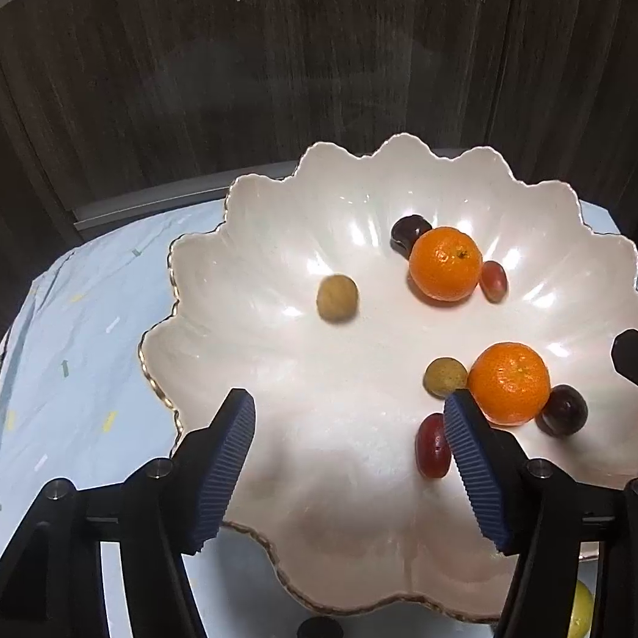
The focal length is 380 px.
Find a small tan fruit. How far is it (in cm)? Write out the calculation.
Location: (338, 296)
Edge pixels: (337, 274), (337, 322)
Size in the image = 322 − 274 = 48 px
Actual size ≈ 2.9 cm
Distance = focal length × actual size ÷ size in the image = 380 × 2.9 ÷ 48 = 23.0 cm
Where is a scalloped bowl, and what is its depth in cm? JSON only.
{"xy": [331, 492], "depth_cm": 16.7}
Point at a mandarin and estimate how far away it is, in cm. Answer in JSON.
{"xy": [507, 384], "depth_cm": 17.3}
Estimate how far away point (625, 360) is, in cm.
12.0
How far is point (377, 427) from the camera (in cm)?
19.4
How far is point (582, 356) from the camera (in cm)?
20.5
